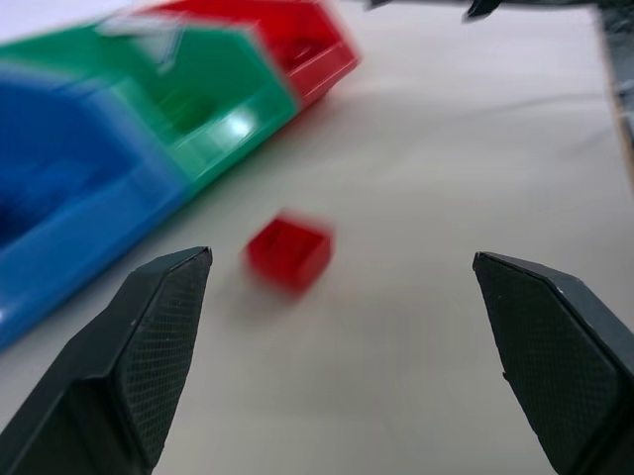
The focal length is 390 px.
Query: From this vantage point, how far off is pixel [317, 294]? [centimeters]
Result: Roughly 18.1cm.
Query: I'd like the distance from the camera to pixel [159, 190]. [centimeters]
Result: About 18.7cm.
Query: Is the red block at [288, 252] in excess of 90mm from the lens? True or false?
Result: true
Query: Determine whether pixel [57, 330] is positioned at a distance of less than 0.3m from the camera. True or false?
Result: true
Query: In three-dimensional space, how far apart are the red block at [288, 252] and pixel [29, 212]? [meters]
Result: My estimate is 0.151m.
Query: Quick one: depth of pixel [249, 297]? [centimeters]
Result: 18.2cm from the camera.
